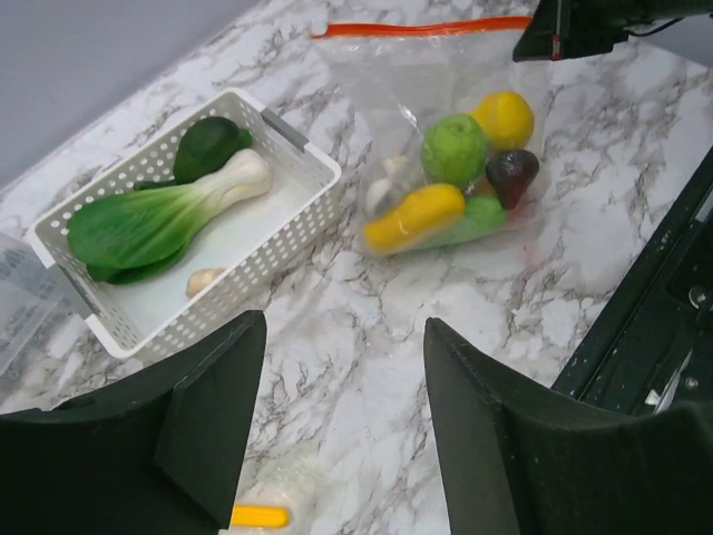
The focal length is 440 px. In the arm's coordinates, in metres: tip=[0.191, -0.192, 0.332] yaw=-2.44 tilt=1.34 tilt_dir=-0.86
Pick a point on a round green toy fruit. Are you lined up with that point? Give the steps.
Round green toy fruit: pixel (453, 147)
Going straight down, the gripper lands at: (372, 434)
Error right in the picture ≈ 0.090 m
Error up in the picture ≈ 0.252 m
Picture right, in the arm's axes = (cos(yaw), sin(yaw)) = (cos(-2.44), sin(-2.44)) = (-0.764, -0.645)
Picture up, in the arm's axes = (-sin(yaw), cos(yaw)) = (0.645, -0.764)
Move = error right * picture right + error up * picture up = 0.090 * (-0.764, -0.645) + 0.252 * (0.645, -0.764) = (0.094, -0.251) m
New position = tip + move = (0.191, -0.192) + (0.094, -0.251) = (0.285, -0.443) m
Length of the move = sqrt(0.094^2 + (-0.251)^2) = 0.268 m
Lined up (within 0.02 m)? 0.268 >= 0.02, so no
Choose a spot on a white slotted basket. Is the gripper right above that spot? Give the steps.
White slotted basket: pixel (147, 318)
Going straight down, the gripper lands at: (372, 434)
Error right in the picture ≈ -0.258 m
Error up in the picture ≈ 0.128 m
Picture right, in the arm's axes = (cos(yaw), sin(yaw)) = (cos(-2.44), sin(-2.44)) = (-0.764, -0.645)
Picture up, in the arm's axes = (-sin(yaw), cos(yaw)) = (0.645, -0.764)
Move = error right * picture right + error up * picture up = -0.258 * (-0.764, -0.645) + 0.128 * (0.645, -0.764) = (0.280, 0.069) m
New position = tip + move = (0.191, -0.192) + (0.280, 0.069) = (0.471, -0.123) m
Length of the move = sqrt(0.280^2 + 0.069^2) = 0.288 m
Lined up (within 0.02 m)? 0.288 >= 0.02, so no
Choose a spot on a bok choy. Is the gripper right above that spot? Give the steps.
Bok choy: pixel (129, 236)
Going straight down, the gripper lands at: (372, 434)
Error right in the picture ≈ -0.262 m
Error up in the picture ≈ 0.200 m
Picture right, in the arm's axes = (cos(yaw), sin(yaw)) = (cos(-2.44), sin(-2.44)) = (-0.764, -0.645)
Picture up, in the arm's axes = (-sin(yaw), cos(yaw)) = (0.645, -0.764)
Move = error right * picture right + error up * picture up = -0.262 * (-0.764, -0.645) + 0.200 * (0.645, -0.764) = (0.329, 0.016) m
New position = tip + move = (0.191, -0.192) + (0.329, 0.016) = (0.520, -0.176) m
Length of the move = sqrt(0.329^2 + 0.016^2) = 0.329 m
Lined up (within 0.02 m)? 0.329 >= 0.02, so no
